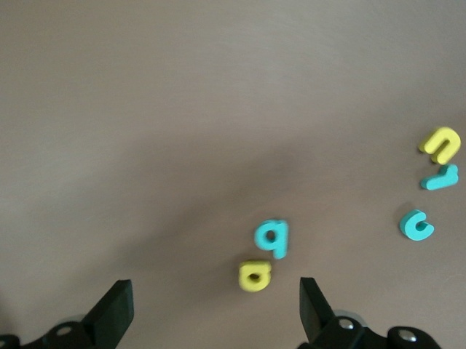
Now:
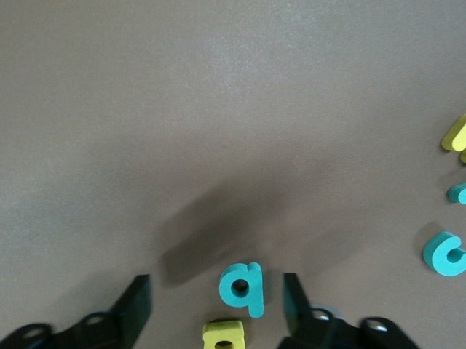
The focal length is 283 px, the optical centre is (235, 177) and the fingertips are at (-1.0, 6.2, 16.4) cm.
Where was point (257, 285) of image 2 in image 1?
[282, 235]
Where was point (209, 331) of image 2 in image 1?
[244, 266]
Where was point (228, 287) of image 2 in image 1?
[261, 235]
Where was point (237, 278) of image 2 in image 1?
[268, 229]
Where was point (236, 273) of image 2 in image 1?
[267, 226]
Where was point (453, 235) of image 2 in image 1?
[421, 212]
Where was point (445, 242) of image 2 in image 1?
[414, 216]
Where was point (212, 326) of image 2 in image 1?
[247, 262]
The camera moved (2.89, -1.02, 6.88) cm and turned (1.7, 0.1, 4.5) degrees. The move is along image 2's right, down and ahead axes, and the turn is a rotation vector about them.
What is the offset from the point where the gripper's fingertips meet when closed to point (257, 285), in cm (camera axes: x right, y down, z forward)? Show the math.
Same point in image 1: (282, 235)
Lens distortion: small
Corrected for the turn = (282, 235) rotated by (-1.7, -0.1, -4.5) degrees = (287, 240)
Disparity in y = 240 - 285 = -45 px
Pixels from centre = 240 - 177 = 63 px
Depth = (focal length · move down - pixels from centre · move ahead) / disparity = (283 · (-1.02) - 63 · 6.88) / (-45) = (-288.66 - 433.44) / (-45) = -722.1 / (-45) = 16.0 cm
Right of the camera = (x - centre x) · depth / focal length = (257 - 235) · 16.0 / 283 = 1.2 cm
Down from the camera = (y - centre y) · depth / focal length = (285 - 177) · 16.0 / 283 = 6.1 cm
From the fingertips = (right, down, depth) - fingertips = (1.2, 6.1, 16.0) - (-1.0, 6.2, 16.4) = (2.2, -0.1, -0.4) cm
Between the fingers? maybe
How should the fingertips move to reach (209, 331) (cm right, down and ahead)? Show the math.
Same point in image 1: (244, 266)
Lens distortion: small
Corrected for the turn = (244, 266) rotated by (-1.7, -0.1, -4.5) degrees = (251, 274)
Disparity in y = 274 - 331 = -57 px
Pixels from centre = 274 - 177 = 97 px
Depth = (focal length · move down - pixels from centre · move ahead) / disparity = (283 · (-1.02) - 97 · 6.88) / (-57) = (-288.66 - 667.36) / (-57) = -956.02 / (-57) = 16.8 cm
Right of the camera ≈ -1.6 cm
Down from the camera ≈ 9.3 cm
From the fingertips = (right, down, depth) - fingertips = (-1.6, 9.3, 16.8) - (-1.0, 6.2, 16.4) = (-0.6, 3.1, 0.4) cm
Between the fingers? no
